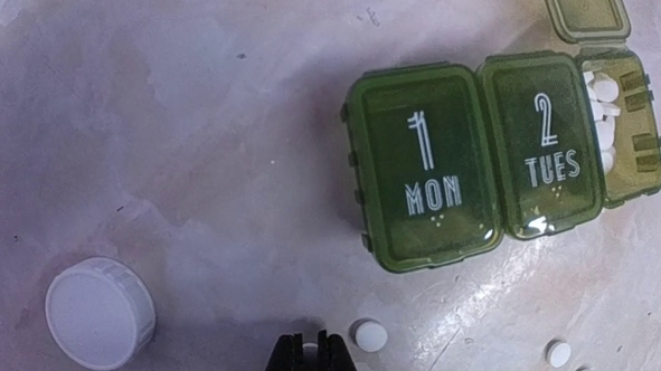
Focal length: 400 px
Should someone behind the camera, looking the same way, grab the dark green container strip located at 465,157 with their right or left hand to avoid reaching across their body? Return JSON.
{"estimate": "right"}
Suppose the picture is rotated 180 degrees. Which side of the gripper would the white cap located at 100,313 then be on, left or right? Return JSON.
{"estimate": "right"}
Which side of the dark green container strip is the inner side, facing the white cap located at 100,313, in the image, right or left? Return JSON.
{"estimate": "left"}
